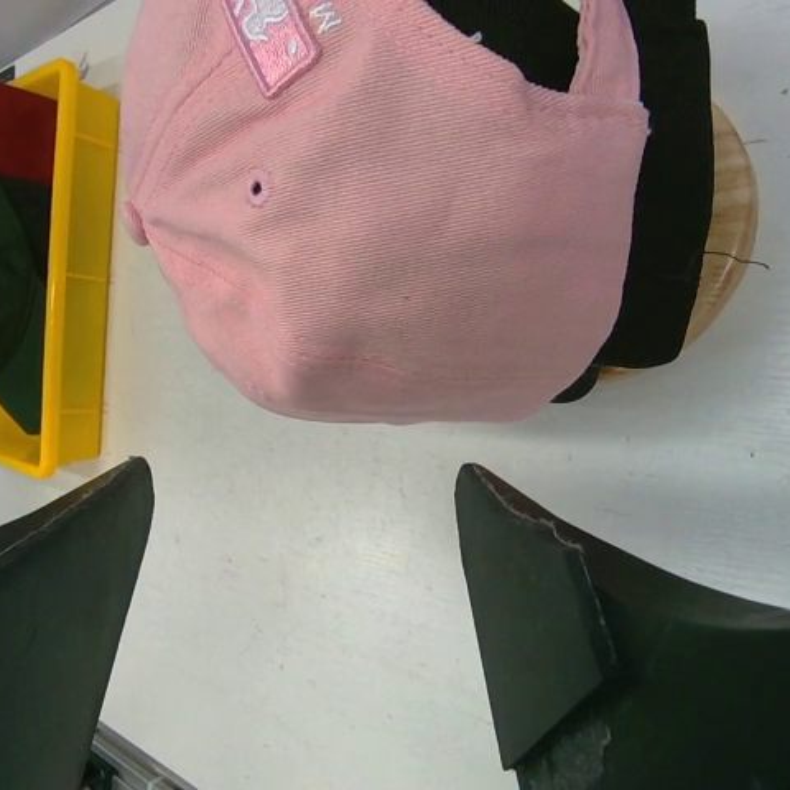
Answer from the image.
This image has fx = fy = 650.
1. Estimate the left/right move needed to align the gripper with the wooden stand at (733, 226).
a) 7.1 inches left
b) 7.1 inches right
b)
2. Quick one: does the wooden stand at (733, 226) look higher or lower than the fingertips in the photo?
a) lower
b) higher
b)
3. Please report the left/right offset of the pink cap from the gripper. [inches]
0.7 inches right
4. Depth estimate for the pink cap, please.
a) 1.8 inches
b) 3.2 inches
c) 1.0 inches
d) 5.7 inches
d)
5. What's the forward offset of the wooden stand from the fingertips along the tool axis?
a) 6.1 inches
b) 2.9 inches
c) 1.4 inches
a)
